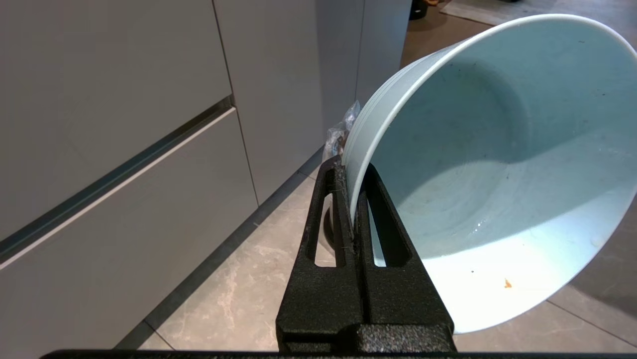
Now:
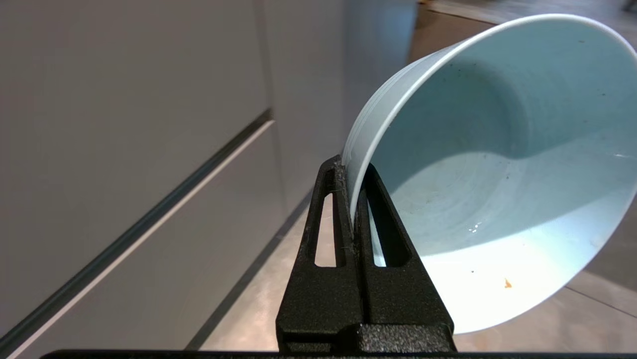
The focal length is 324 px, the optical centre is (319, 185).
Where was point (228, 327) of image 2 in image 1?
[194, 304]
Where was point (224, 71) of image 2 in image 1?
[173, 56]
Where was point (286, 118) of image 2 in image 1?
[250, 106]
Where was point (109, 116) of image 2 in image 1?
[46, 89]
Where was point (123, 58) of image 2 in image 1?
[58, 37]
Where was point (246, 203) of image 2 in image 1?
[208, 185]
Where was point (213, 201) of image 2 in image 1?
[168, 179]
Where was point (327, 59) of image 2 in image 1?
[298, 52]
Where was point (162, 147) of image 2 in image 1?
[107, 122]
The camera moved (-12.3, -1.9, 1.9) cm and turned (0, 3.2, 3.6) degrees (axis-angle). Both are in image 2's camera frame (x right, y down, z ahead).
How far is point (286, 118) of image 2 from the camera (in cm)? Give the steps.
Match in image 1: (250, 106)
Lens distortion: small
With the camera's turn undone = (250, 106) rotated by (0, -3.2, -3.6) degrees = (226, 110)
Parallax in x = 226 - 286 = -60 px
Pixels from centre = 226 - 319 = -93 px
Depth = (focal length × move right - pixels from centre × move ahead) / parallax = (324 × (-12.3) - (-93) × 1.9) / (-60) = (-3985.2 - (-176.7)) / (-60) = -3808.5 / (-60) = 63.5 cm
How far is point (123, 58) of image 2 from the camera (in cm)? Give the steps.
Match in image 1: (58, 37)
Lens distortion: small
With the camera's turn undone = (58, 37) rotated by (0, -3.2, -3.6) degrees = (17, 48)
Parallax in x = 17 - 123 = -106 px
Pixels from centre = 17 - 319 = -302 px
Depth = (focal length × move right - pixels from centre × move ahead) / parallax = (324 × (-12.3) - (-302) × 1.9) / (-106) = (-3985.2 - (-573.8)) / (-106) = -3411.4 / (-106) = 32.2 cm
